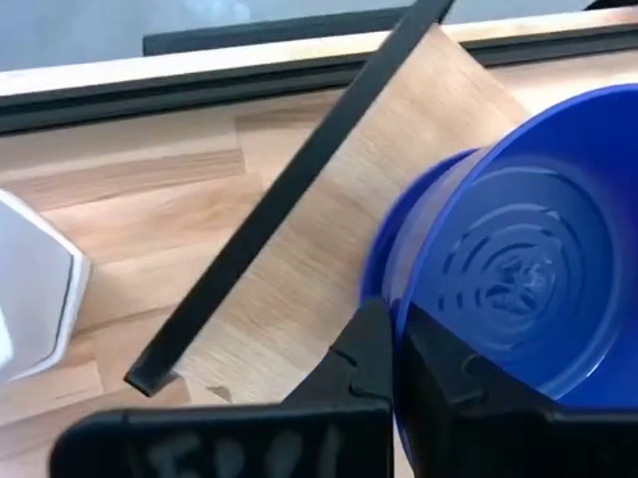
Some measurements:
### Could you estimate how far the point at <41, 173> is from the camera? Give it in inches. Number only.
13.4

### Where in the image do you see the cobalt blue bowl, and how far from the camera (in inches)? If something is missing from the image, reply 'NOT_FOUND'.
<581, 239>, 5.7 inches

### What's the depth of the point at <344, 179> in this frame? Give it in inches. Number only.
7.6

